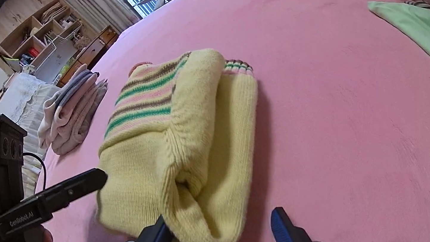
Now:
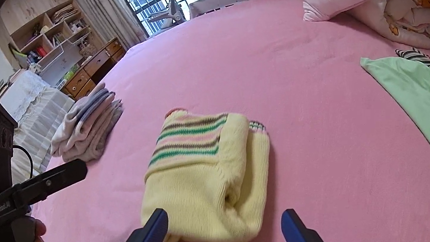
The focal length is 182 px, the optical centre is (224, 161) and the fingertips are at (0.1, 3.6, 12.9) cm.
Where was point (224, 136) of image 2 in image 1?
[180, 83]
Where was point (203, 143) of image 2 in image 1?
[158, 99]
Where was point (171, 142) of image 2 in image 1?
[124, 105]
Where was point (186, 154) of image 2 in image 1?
[137, 118]
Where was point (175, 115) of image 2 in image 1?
[135, 72]
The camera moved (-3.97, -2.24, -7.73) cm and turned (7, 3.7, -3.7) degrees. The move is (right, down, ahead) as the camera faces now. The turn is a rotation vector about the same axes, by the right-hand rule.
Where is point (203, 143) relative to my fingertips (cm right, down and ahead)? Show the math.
Same point in image 1: (158, 99)
Lens distortion: small
Without the rotation = (158, 99) rotated by (-7, -3.7, 3.7) degrees = (150, 117)
Shift in x = 150 - 203 = -53 px
Pixels from centre = 150 - 224 = -74 px
Depth = (focal length * move right - pixels from centre * move ahead) / shift = (182 * (-3.97) - (-74) * (-7.73)) / (-53) = (-722.54 - 572.02) / (-53) = -1294.56 / (-53) = 24.4 cm
Right of the camera = (x - centre x) * depth / focal length = (203 - 224) * 24.4 / 182 = -2.8 cm
Down from the camera = (y - centre y) * depth / focal length = (143 - 161) * 24.4 / 182 = -2.4 cm
Offset = (right, down, depth) - fingertips = (-2.8, -2.4, 24.4) - (0.1, 3.6, 12.9) = (-2.9, -6.0, 11.5) cm
Would the fingertips close on that exact spot? no
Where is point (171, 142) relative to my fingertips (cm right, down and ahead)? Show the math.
Same point in image 1: (124, 105)
Lens distortion: too large to triangulate
Depth: about 25.9 cm
Right of the camera: about -7.9 cm
Down from the camera: about -2.9 cm
Offset = (right, down, depth) - fingertips = (-7.9, -2.9, 25.9) - (0.1, 3.6, 12.9) = (-8.0, -6.5, 13.0) cm
Would the fingertips close on that exact spot? no
